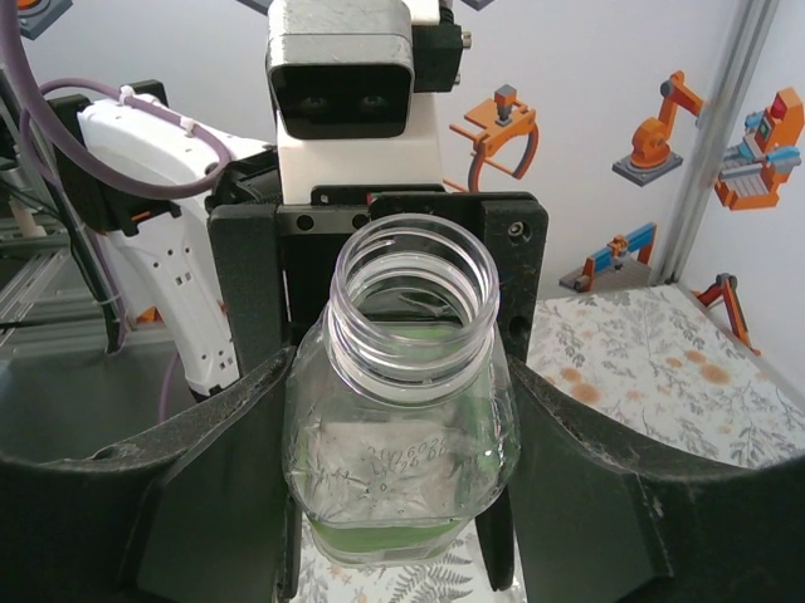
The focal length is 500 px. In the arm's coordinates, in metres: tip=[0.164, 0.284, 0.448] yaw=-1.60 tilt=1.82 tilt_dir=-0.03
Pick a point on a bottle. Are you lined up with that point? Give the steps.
Bottle: at (400, 440)
Where the gripper would land if lowered vertically: (399, 363)
Gap right in the image ~ 0.001 m
Gap up in the image ~ -0.036 m
Image right, in the arm's axes = (cos(yaw), sin(yaw)) = (cos(-1.60), sin(-1.60)) = (-0.029, -1.000)
Image up, in the arm's axes = (-sin(yaw), cos(yaw)) = (1.000, -0.029)
Move = gap right * image right + gap up * image up = 0.001 * (-0.029, -1.000) + (-0.036) * (1.000, -0.029) = (-0.036, 0.000) m
Goal = tip + move = (0.164, 0.284) + (-0.036, 0.000) = (0.128, 0.284) m
Distance to move = sqrt((-0.036)**2 + 0.000**2) = 0.036 m
Lined up (within 0.02 m)? 0.036 >= 0.02, so no
